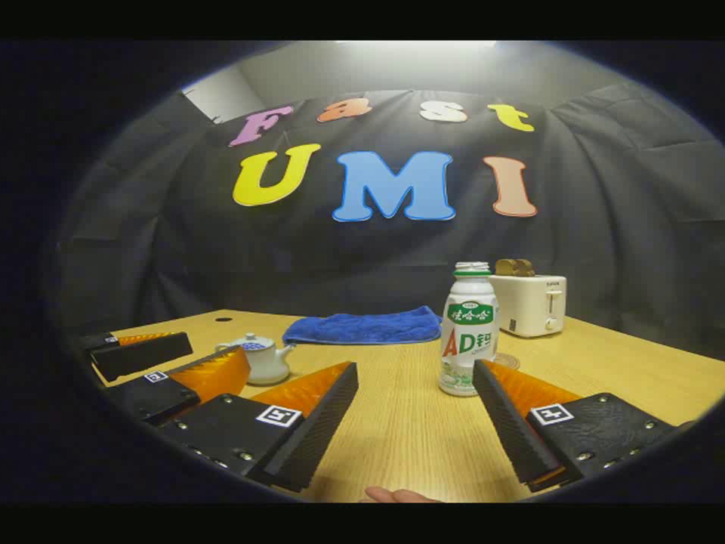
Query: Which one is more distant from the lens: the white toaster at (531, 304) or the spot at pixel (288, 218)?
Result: spot at pixel (288, 218)
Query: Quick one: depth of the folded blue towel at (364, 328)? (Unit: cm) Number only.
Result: 45.6
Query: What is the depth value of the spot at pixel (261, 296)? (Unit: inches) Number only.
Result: 28.0
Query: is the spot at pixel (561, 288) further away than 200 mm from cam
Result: Yes
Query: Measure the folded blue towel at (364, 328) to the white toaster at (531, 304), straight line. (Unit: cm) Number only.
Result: 35.5
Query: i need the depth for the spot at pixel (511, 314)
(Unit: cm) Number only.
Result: 39.7
